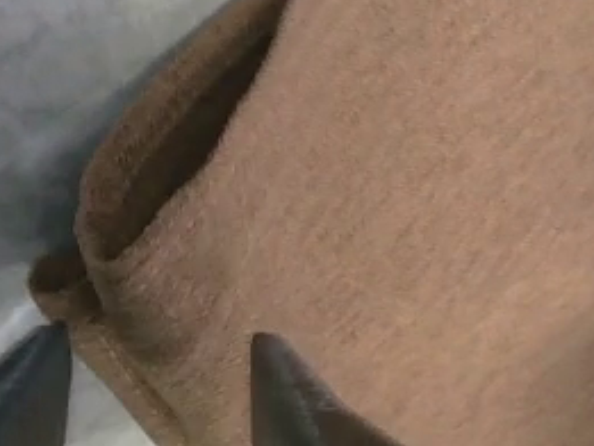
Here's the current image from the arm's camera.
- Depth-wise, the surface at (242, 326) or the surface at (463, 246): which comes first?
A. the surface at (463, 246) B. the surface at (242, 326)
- B
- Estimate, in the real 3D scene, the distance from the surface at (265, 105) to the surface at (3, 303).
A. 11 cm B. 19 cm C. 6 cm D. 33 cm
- C
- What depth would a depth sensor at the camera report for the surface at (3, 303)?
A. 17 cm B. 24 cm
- A
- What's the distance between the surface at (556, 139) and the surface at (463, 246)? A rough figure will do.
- 4 cm
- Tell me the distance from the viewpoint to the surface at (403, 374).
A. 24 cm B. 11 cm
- A
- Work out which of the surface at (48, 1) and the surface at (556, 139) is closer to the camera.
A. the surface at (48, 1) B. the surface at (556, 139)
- A
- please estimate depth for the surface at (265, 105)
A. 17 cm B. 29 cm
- A
